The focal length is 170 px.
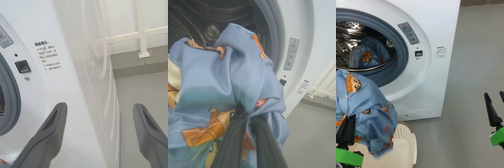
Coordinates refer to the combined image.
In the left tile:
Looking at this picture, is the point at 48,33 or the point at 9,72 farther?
the point at 9,72

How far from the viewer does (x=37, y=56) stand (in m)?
0.268

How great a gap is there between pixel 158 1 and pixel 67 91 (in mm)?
1042

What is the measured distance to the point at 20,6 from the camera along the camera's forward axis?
9.27 inches

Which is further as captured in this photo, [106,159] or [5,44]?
[106,159]

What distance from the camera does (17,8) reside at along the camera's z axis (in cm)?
23.7

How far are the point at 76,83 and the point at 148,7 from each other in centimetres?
102.1

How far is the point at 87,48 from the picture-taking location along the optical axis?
0.349m

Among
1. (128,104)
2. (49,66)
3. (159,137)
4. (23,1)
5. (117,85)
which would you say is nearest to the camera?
(159,137)

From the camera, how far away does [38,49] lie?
261 millimetres

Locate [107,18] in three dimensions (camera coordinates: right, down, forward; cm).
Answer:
(15.8, -43.9, 114.4)

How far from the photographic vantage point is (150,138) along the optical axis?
75 millimetres

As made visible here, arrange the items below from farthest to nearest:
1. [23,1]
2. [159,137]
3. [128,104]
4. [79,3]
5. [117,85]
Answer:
[117,85] → [128,104] → [79,3] → [23,1] → [159,137]

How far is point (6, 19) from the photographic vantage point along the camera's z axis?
24.8cm

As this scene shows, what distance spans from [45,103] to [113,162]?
0.892 ft

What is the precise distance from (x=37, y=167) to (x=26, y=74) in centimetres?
26.5

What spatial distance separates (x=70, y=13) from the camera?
269 millimetres

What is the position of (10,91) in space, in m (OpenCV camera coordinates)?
(-0.146, 0.017, 0.339)

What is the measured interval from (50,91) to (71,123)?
79 mm

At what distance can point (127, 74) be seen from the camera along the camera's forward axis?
113.2cm

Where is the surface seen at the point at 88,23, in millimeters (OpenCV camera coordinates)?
(11, -136, 386)

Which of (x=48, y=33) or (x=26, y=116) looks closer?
(x=48, y=33)

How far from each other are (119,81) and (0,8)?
94.8cm
